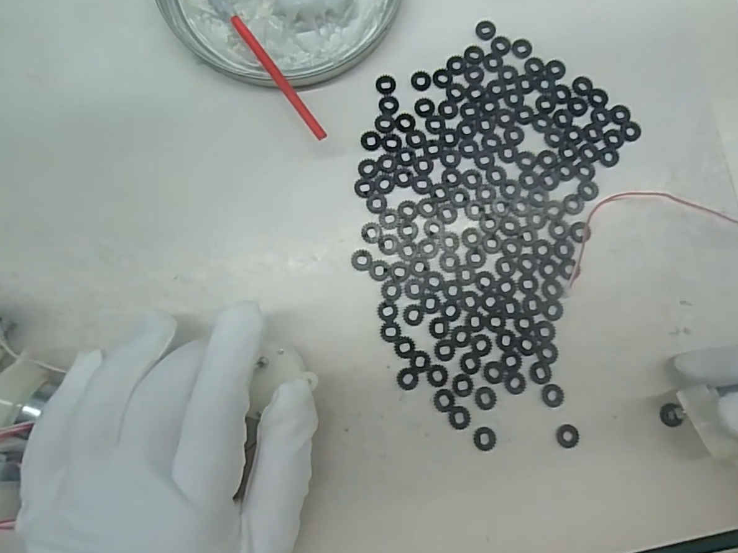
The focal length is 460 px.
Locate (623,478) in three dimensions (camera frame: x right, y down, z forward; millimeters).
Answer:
(120, 94, 216)

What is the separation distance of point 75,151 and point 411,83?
0.174 metres

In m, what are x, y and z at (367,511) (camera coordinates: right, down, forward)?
(0.000, 0.109, 0.221)

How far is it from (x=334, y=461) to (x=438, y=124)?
175 mm

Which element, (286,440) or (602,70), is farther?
(602,70)

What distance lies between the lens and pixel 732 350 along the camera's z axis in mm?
192

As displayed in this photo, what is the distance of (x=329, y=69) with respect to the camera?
0.779ft

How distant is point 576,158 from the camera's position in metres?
0.230

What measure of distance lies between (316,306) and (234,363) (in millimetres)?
54

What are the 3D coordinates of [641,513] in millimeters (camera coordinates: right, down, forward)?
(127, 110, 214)

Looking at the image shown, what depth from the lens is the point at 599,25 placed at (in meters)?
0.235

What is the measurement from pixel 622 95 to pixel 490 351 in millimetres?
152

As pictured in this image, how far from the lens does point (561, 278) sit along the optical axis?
225mm

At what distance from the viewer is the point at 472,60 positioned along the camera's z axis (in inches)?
9.28

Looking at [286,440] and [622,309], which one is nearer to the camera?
[286,440]

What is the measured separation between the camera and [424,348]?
22.6 centimetres

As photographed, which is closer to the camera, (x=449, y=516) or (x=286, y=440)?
(x=286, y=440)

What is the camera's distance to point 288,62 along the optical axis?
239 millimetres

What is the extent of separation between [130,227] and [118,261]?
1.7cm

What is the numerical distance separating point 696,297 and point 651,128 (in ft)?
0.294

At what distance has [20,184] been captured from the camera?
0.234 m
